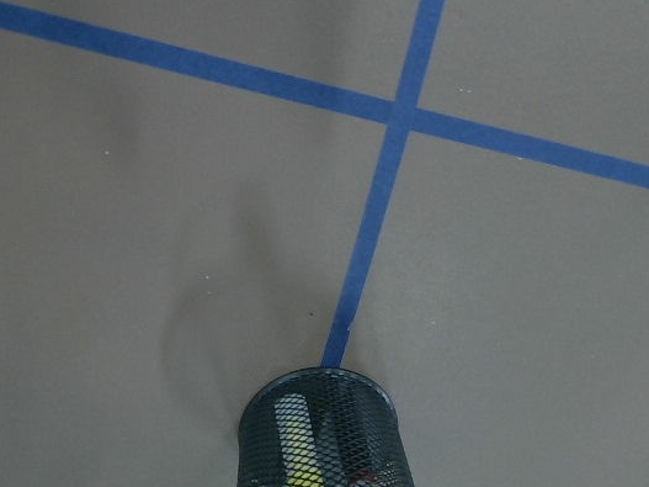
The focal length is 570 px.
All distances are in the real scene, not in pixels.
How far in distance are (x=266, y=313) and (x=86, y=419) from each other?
0.10 metres

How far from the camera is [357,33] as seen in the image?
23.0 cm

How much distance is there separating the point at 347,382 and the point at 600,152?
0.522ft

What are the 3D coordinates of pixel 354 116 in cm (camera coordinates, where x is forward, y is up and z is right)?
(24.1, 5.4, 1.3)

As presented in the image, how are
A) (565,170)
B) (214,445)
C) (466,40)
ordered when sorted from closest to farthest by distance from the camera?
(466,40)
(565,170)
(214,445)

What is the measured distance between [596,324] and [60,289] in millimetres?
259

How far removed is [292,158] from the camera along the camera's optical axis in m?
0.25

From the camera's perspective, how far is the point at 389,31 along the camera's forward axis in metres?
0.23

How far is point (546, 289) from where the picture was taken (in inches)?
10.99

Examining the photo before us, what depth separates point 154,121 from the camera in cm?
23.6

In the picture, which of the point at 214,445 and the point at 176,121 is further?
the point at 214,445

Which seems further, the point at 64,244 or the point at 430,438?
the point at 430,438

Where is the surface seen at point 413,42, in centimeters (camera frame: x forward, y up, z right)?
(23.3, 8.2, 3.6)

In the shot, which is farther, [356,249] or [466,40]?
[356,249]

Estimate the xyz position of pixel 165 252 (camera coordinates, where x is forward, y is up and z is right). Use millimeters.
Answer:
(256, -4, -71)

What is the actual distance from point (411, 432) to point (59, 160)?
0.22 m

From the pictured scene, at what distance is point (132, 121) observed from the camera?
0.23 m

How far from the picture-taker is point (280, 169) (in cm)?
24.7

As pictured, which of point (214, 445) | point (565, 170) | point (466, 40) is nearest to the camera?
point (466, 40)

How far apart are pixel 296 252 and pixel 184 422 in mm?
107

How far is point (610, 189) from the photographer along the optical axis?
0.26 meters

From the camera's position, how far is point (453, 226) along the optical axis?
0.26 metres

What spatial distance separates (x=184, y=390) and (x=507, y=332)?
163 millimetres
